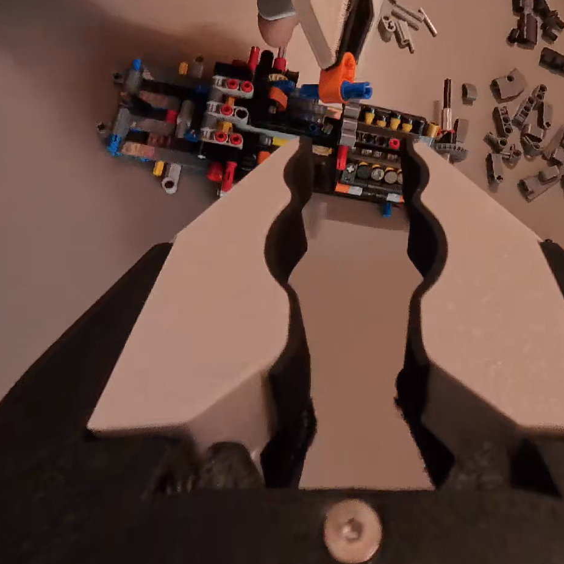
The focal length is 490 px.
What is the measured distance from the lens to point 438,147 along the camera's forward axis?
0.28 m

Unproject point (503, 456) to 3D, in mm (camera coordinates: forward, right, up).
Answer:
(61, 27, -20)

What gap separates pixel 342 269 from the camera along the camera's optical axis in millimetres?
293

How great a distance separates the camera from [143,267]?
0.09m

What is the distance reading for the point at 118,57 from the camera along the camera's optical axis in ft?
0.98

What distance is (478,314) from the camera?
3.03 inches

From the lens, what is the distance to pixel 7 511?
6.5 cm

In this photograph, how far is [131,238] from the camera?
0.28 meters

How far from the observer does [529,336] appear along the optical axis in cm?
7.3

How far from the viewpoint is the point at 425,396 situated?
2.95 inches
